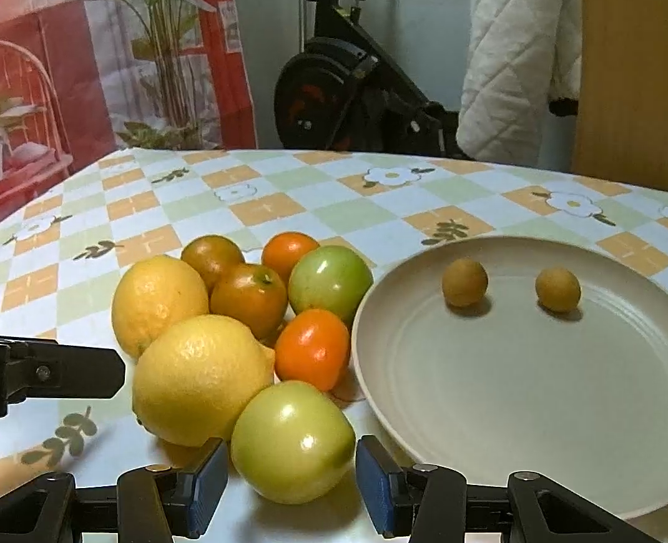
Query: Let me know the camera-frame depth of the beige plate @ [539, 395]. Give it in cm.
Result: It's about 20.3 centimetres away.
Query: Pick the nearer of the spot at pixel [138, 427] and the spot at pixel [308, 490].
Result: The closer one is the spot at pixel [308, 490].
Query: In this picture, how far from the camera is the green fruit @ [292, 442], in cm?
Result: Around 15.1 centimetres.
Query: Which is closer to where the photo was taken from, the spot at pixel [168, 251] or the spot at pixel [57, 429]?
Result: The spot at pixel [57, 429], I think.
